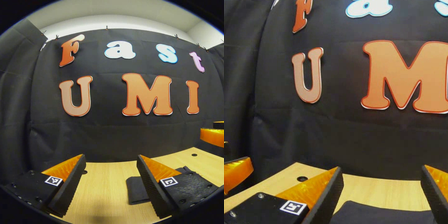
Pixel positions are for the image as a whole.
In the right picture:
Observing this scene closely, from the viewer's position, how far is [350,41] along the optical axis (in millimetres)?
588

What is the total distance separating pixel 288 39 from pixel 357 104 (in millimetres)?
593

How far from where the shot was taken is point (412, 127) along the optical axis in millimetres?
530

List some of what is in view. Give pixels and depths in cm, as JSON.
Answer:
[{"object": "light wooden table", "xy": [382, 191], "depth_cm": 53.9}]

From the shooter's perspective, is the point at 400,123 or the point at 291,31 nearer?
the point at 400,123

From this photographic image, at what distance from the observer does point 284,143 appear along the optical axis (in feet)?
2.998

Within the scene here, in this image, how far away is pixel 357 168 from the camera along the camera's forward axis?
69.5 centimetres

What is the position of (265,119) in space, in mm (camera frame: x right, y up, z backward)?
(-457, -61, -911)

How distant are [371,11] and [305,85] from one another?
0.508 meters

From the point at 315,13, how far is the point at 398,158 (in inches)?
35.45

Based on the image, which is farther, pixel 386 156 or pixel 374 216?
pixel 386 156

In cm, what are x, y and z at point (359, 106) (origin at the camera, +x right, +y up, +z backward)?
(9.6, 2.6, -62.1)

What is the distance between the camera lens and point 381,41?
520 millimetres

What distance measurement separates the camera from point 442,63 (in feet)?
1.393

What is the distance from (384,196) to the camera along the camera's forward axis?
1.654 feet

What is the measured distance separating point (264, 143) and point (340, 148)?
566 millimetres

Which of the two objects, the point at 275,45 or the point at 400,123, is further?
the point at 275,45

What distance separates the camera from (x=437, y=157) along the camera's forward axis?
50.3 centimetres
